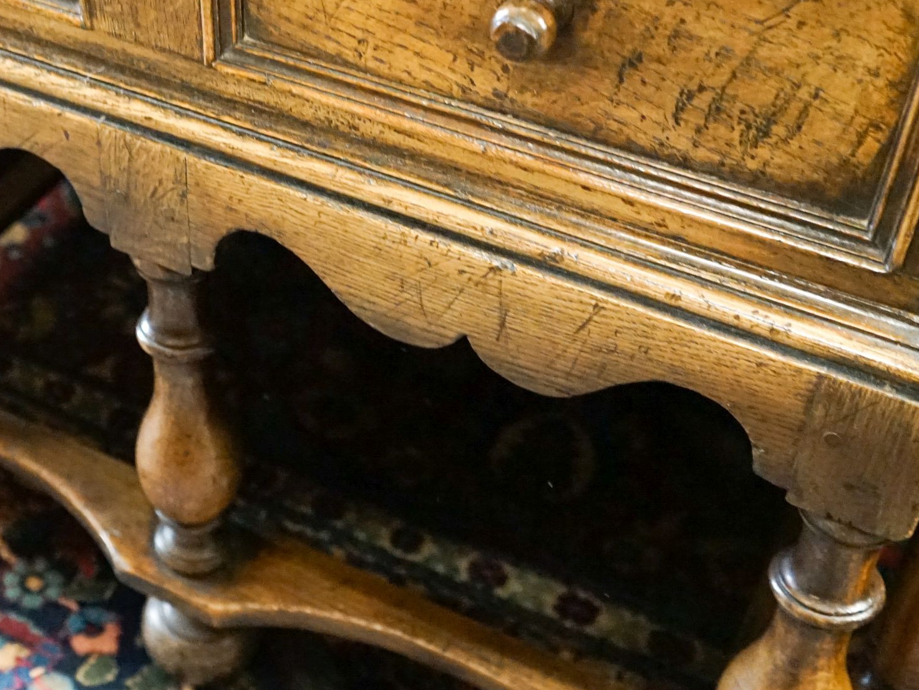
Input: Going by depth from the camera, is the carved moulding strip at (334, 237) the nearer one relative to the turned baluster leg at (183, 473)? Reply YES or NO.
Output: YES
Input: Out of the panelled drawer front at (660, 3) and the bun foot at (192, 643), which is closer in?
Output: The panelled drawer front is in front.
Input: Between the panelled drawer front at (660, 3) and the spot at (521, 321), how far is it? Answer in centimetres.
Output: Estimated: 20.4 cm.
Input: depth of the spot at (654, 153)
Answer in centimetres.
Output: It's roughly 102.4 cm from the lens.
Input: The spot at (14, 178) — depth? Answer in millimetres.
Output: Around 1804 mm.
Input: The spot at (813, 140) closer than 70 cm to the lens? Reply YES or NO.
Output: NO
